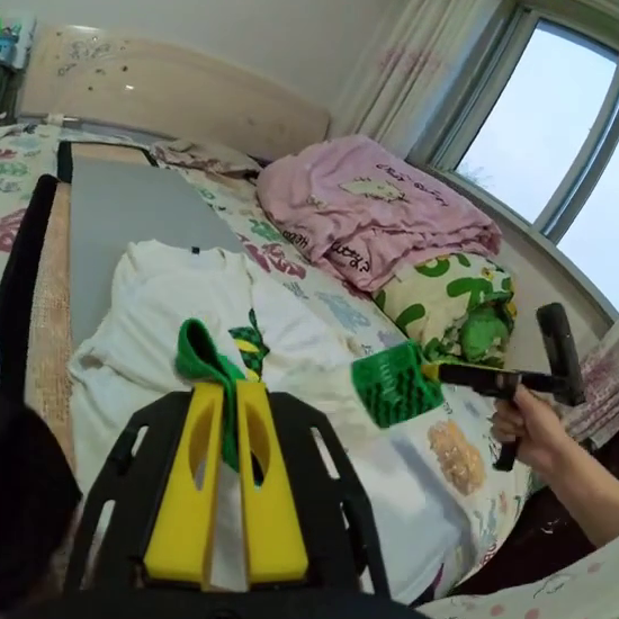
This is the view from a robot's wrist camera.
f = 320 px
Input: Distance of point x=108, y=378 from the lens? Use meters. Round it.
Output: about 0.4 metres
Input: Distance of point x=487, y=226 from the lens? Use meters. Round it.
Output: about 1.4 metres
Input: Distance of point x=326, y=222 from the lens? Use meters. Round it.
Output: about 1.2 metres
